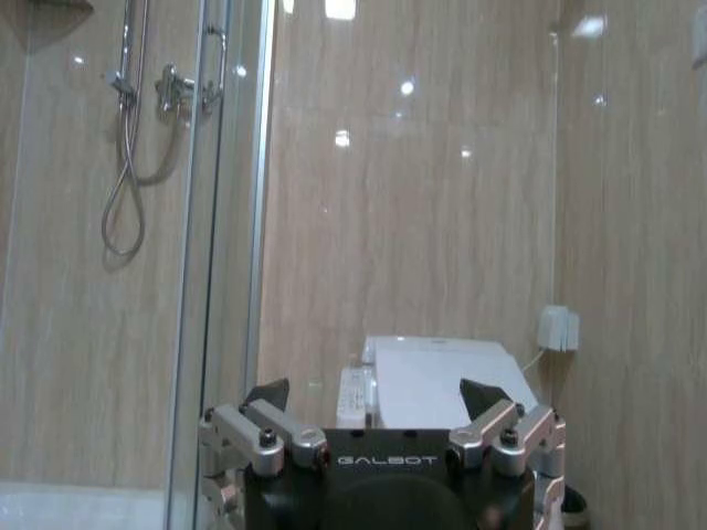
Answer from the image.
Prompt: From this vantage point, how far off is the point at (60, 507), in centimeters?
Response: Depth: 115.1 cm.

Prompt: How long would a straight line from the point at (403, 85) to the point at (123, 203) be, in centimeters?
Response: Looks like 106.5 cm.

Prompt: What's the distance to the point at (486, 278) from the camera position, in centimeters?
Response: 131.4 cm from the camera.

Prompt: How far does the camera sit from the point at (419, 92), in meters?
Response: Maybe 1.343 m.

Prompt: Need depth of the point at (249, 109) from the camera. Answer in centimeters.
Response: Roughly 122.3 cm from the viewpoint.

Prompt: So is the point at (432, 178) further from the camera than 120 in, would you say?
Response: no

